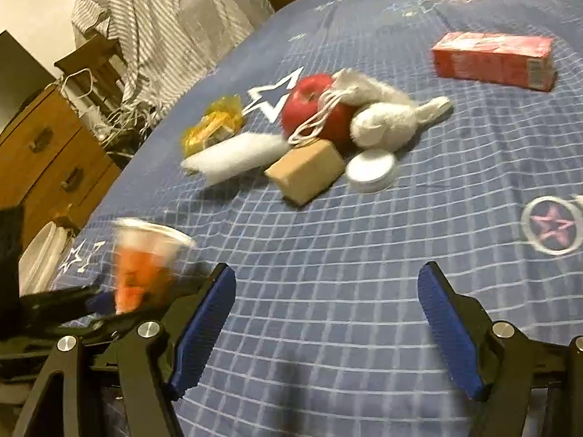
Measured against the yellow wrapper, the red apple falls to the right in the image.
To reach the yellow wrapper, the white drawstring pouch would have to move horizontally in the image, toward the left.
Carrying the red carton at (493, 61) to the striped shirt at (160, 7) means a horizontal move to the left in the frame.
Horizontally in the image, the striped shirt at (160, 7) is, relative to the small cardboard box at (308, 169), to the left.
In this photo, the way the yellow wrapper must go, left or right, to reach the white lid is right.
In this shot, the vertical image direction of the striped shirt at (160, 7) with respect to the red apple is up.
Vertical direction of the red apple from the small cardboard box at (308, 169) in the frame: up
